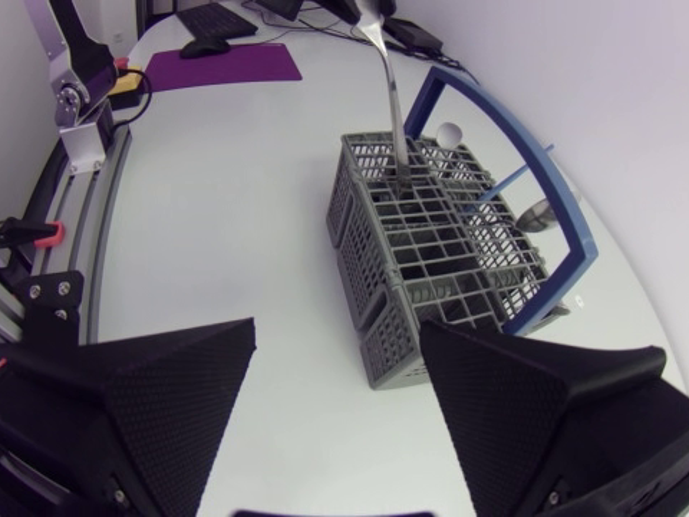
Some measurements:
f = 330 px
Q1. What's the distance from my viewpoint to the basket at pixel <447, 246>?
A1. In this image, the depth of the basket at pixel <447, 246> is roughly 24.2 cm.

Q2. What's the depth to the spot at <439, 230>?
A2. The spot at <439, 230> is at a depth of 24.8 cm.

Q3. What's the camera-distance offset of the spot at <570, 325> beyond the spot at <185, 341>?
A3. Behind the spot at <185, 341>, at a greater camera distance, sits the spot at <570, 325>, by 30.8 cm.

